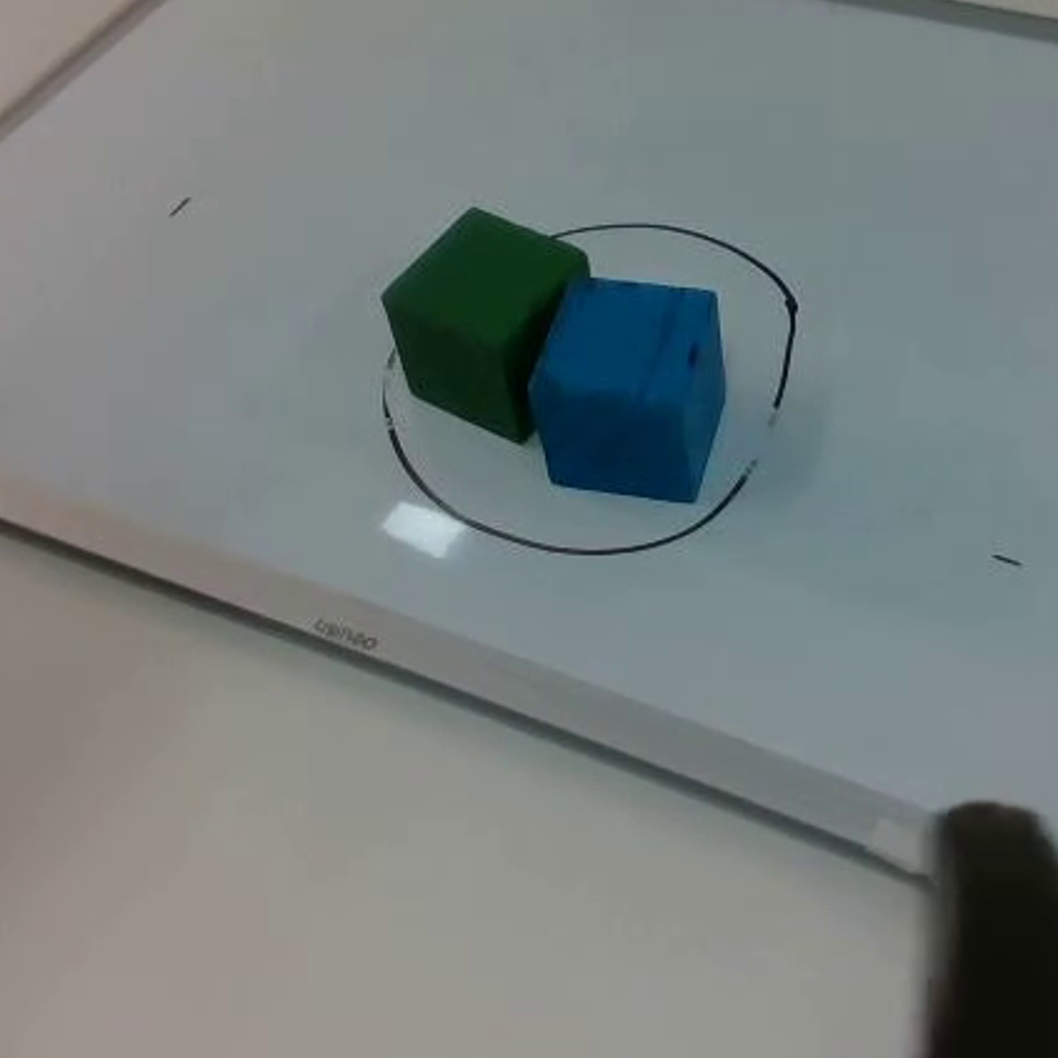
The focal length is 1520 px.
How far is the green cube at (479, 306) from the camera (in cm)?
50.7
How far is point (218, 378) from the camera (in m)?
0.547
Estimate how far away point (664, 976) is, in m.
0.395
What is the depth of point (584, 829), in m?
0.424
